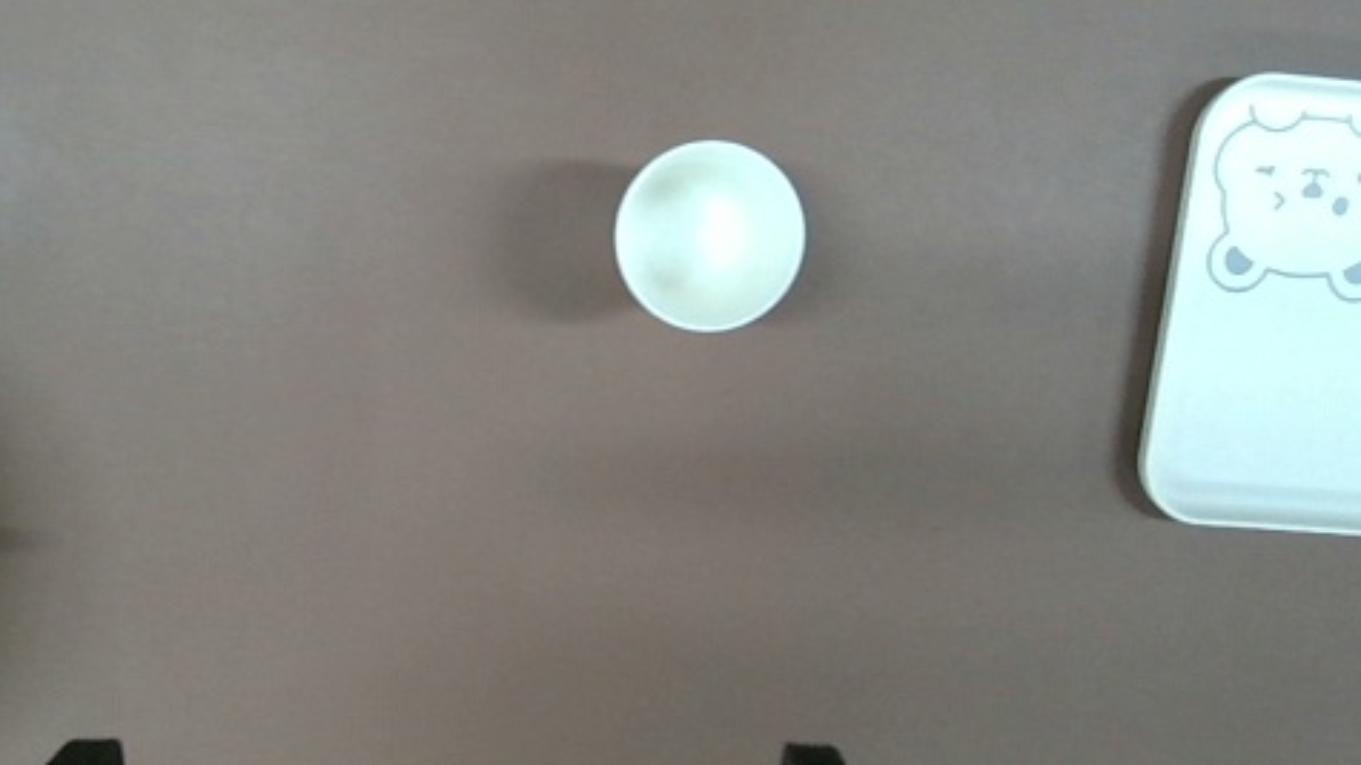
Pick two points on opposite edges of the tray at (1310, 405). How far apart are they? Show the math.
Physical span ~ 22.4 cm
Opposite edges: (1283, 75), (1283, 528)
Span in the image = 528 - 75 = 453 px
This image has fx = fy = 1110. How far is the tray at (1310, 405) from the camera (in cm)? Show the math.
Distance = focal length * physical span / span in the image = 1110 * 22.4 / 453 = 54.9 cm
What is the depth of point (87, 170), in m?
0.519
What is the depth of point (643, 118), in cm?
52.5
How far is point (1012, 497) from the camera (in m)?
0.558
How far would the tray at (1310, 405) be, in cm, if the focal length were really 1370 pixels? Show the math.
Distance = focal length * physical span / span in the image = 1370 * 22.4 / 453 = 67.7 cm
